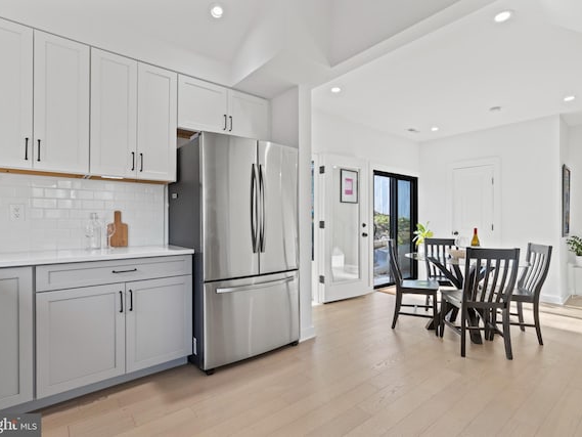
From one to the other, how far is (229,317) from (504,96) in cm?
418

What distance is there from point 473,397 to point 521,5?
280 centimetres

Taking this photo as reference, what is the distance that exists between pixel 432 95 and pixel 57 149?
13.0ft

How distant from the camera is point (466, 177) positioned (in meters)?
5.49

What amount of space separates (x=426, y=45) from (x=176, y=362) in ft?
11.4

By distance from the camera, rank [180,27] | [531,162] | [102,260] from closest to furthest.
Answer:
[102,260]
[180,27]
[531,162]

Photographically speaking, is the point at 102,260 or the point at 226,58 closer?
the point at 102,260

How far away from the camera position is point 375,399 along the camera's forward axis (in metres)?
2.09

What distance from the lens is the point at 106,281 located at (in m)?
2.19

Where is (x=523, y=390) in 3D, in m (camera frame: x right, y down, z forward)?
(1.62, 1.20, 2.17)

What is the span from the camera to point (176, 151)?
2.86 metres

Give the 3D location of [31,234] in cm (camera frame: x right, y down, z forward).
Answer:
(-197, 12, 244)

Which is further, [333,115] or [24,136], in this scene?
[333,115]

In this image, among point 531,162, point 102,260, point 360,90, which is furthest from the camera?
point 531,162

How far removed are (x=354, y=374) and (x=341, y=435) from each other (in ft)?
2.36

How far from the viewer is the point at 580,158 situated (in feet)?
16.1

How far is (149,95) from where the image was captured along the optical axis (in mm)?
2683

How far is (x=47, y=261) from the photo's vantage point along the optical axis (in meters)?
1.96

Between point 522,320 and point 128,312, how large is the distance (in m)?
3.78

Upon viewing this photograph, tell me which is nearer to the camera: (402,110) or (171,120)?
(171,120)

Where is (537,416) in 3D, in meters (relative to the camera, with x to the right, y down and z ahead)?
(1.50, 1.20, 1.89)

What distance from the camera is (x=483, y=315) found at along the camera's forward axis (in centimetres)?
308

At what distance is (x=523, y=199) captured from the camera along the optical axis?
15.8 ft
